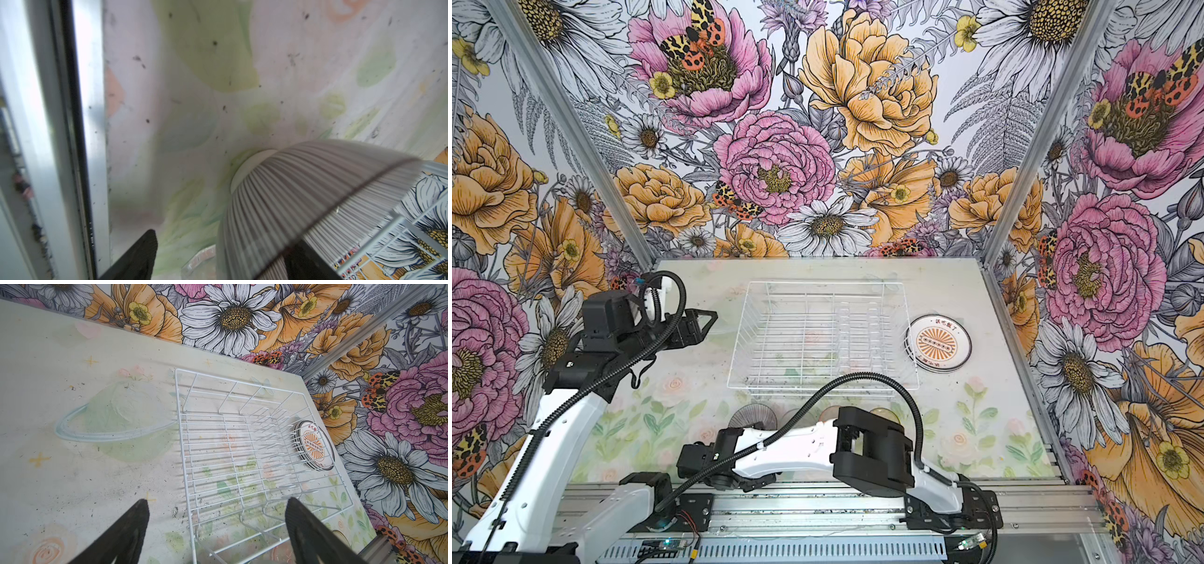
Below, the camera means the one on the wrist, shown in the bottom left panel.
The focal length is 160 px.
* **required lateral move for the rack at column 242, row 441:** right
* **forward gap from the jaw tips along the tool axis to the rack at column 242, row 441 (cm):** 31.1
